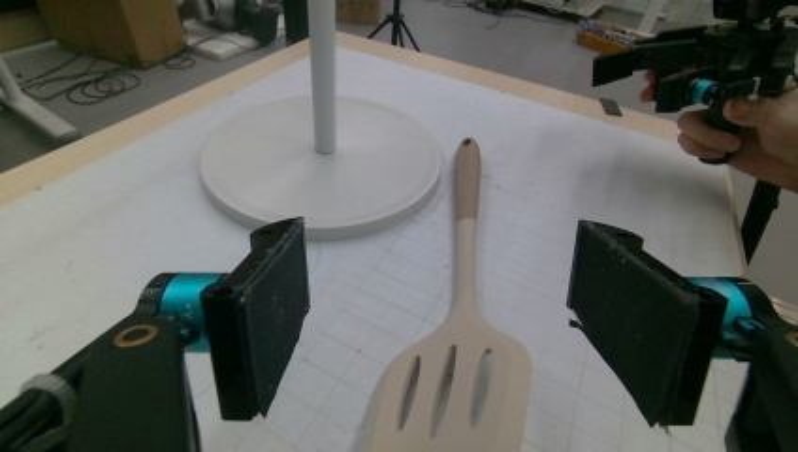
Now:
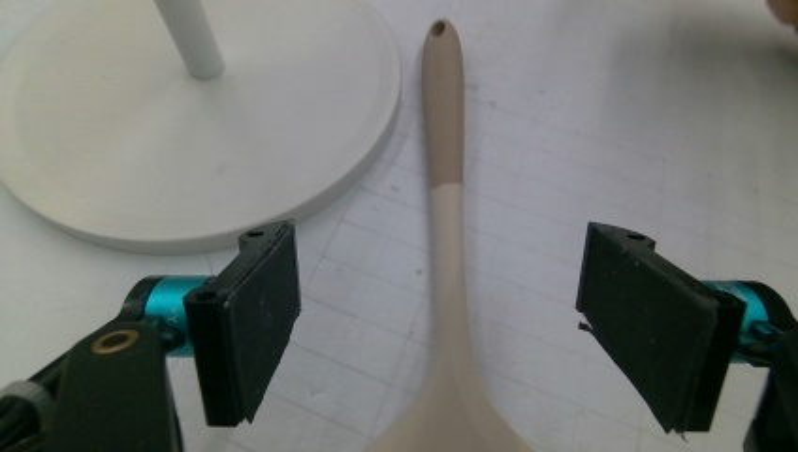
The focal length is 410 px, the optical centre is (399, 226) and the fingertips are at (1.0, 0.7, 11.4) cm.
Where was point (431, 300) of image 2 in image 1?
[453, 280]
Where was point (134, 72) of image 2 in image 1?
[283, 147]
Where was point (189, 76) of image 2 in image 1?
[315, 151]
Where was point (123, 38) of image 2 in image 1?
[278, 130]
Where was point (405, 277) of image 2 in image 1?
[437, 268]
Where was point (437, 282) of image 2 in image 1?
[458, 271]
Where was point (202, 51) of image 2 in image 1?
[328, 138]
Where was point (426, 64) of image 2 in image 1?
[457, 160]
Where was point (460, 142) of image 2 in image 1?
[476, 200]
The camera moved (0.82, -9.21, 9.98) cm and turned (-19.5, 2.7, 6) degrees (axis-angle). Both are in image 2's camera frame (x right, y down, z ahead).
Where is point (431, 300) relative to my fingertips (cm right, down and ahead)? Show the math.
In image 1: (453, 280)
Lens distortion: small
Without the rotation = (453, 280) rotated by (19.5, -2.7, -6) degrees = (432, 134)
Disparity in y = 134 - 300 = -166 px
Pixels from centre = 134 - 226 = -92 px
Depth = (focal length × move down - pixels from centre × move ahead) / disparity = (410 × (-9.21) - (-92) × 9.98) / (-166) = (-3776.1 - (-918.16)) / (-166) = -2857.94 / (-166) = 17.2 cm
Right of the camera = (x - centre x) × depth / focal length = (431 - 399) × 17.2 / 410 = 1.3 cm
Down from the camera = (y - centre y) × depth / focal length = (300 - 226) × 17.2 / 410 = 3.1 cm
Offset = (right, down, depth) - fingertips = (1.3, 3.1, 17.2) - (1.0, 0.7, 11.4) = (0.3, 2.4, 5.8) cm
Between the fingers? no
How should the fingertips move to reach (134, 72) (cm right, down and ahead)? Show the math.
In image 1: (283, 147)
Lens distortion: small
Without the rotation = (283, 147) rotated by (19.5, -2.7, -6) degrees = (228, 0)
Disparity in x = 228 - 134 = 94 px
Pixels from centre = 228 - 399 = -171 px
Depth = (focal length × move right - pixels from centre × move ahead) / disparity = (410 × 0.82 - (-171) × 9.98) / 94 = (336.2 - (-1706.58)) / 94 = 2042.78 / 94 = 21.7 cm
Right of the camera ≈ -14.1 cm
Down from the camera ≈ -8.3 cm
Offset = (right, down, depth) - fingertips = (-14.1, -8.3, 21.7) - (1.0, 0.7, 11.4) = (-15.1, -9.0, 10.3) cm
Between the fingers? no
